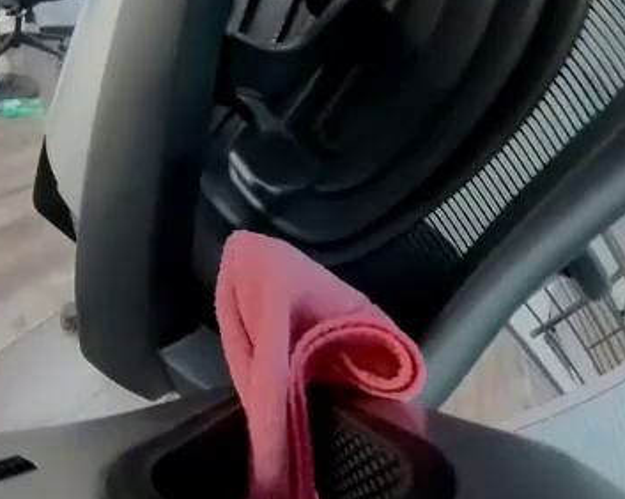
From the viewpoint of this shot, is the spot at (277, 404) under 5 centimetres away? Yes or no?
No.

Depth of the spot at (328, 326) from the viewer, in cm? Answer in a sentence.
The spot at (328, 326) has a depth from the camera of 9.1 centimetres.

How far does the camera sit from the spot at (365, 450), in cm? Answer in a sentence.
The depth of the spot at (365, 450) is 6.5 centimetres.

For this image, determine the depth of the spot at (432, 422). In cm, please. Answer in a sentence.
In this image, the depth of the spot at (432, 422) is roughly 6.7 centimetres.

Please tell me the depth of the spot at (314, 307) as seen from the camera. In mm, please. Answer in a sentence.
Relative to the camera, the spot at (314, 307) sits at a depth of 97 millimetres.

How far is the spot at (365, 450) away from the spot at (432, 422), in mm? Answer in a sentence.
Measured in 3D, the distance from the spot at (365, 450) to the spot at (432, 422) is 21 millimetres.

